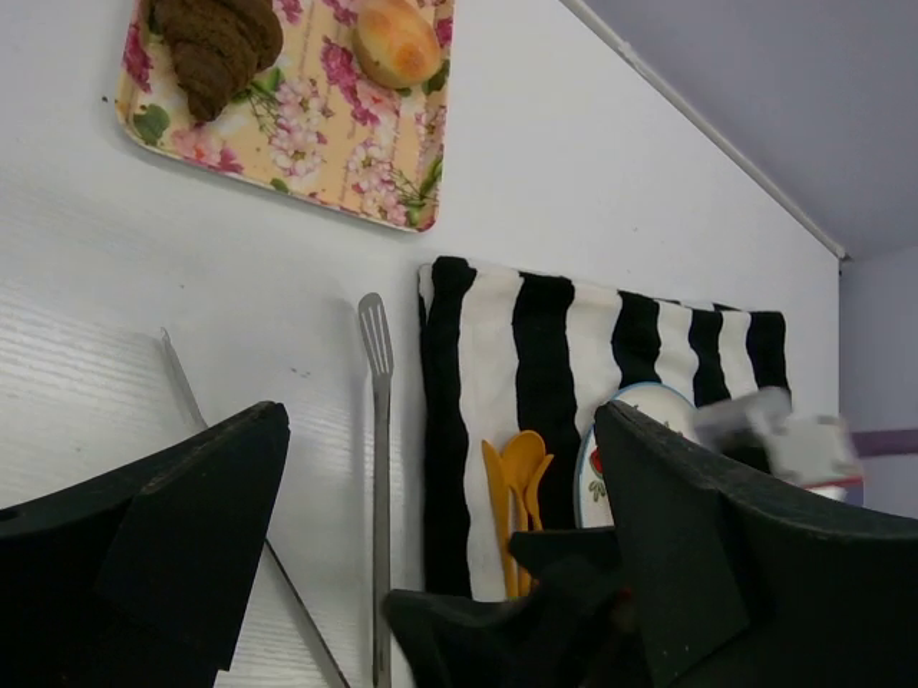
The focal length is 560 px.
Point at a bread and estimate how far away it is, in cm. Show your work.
Position in the image: (396, 46)
Endpoints: (355, 44), (438, 44)
Apparent size = 438 - 355 = 83 px
Actual size ≈ 6.2 cm
Depth = focal length · actual size / apparent size = 560 · 6.2 / 83 = 41.8 cm
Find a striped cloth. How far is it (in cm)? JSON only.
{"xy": [524, 351], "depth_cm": 45.6}
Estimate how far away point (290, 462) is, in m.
0.345
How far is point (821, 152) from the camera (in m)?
0.726
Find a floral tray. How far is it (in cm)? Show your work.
Position in the image: (317, 135)
Endpoints: (120, 92), (443, 116)
Apparent size = √((443 - 120)² + (116 - 92)²) = 324 px
Actual size ≈ 22.3 cm
Depth = focal length · actual size / apparent size = 560 · 22.3 / 324 = 38.5 cm
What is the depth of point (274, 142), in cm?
36.9
